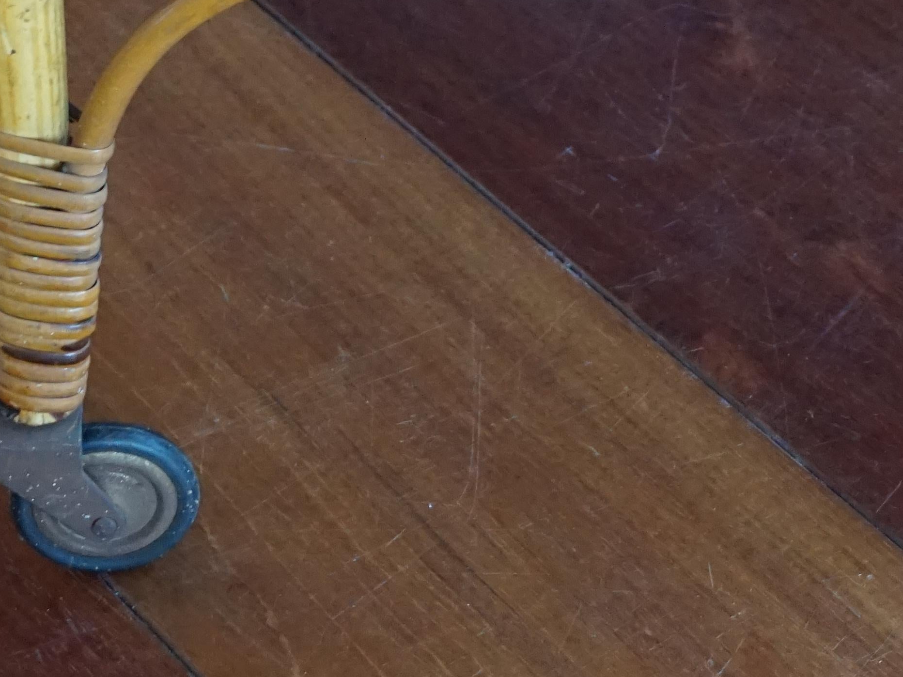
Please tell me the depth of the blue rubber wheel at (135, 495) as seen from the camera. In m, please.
0.977 m.
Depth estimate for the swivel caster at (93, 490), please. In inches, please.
38.0 in.
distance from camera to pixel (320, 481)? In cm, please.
101.2 cm.
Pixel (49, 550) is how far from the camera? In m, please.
0.983 m.
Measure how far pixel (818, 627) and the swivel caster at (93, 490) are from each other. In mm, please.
185 mm.
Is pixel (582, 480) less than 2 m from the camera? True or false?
True.
